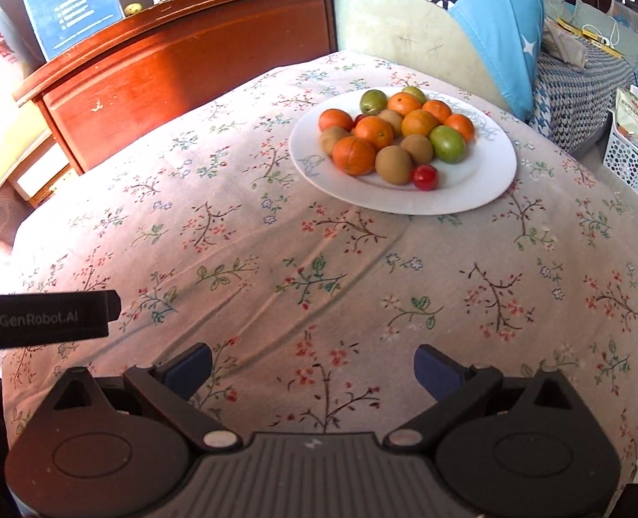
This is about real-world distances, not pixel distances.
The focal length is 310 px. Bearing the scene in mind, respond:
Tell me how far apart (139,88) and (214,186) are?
0.22 meters

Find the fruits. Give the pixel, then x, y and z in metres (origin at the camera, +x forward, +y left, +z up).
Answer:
(376,132), at (0.238, -0.047, 0.103)

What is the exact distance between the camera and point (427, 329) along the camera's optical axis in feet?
0.55

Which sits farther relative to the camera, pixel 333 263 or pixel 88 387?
pixel 333 263

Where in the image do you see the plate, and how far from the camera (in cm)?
(477, 186), 21.5 cm

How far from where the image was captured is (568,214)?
203 millimetres

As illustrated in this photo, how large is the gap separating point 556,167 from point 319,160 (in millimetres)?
232

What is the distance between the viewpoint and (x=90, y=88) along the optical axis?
27.6cm

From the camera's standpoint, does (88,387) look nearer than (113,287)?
Yes

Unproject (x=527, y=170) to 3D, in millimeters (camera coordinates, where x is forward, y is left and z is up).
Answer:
(236, -192, 83)

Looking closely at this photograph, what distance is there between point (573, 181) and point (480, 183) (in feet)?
0.39

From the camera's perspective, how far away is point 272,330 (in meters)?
0.18

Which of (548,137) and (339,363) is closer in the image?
(339,363)

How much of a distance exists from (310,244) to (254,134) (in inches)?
6.75

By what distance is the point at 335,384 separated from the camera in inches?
6.03

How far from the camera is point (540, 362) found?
144 mm

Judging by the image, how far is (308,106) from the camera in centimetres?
33.9

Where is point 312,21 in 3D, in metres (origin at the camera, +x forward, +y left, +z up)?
(0.393, 0.008, 0.376)

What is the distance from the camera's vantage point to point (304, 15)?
379mm
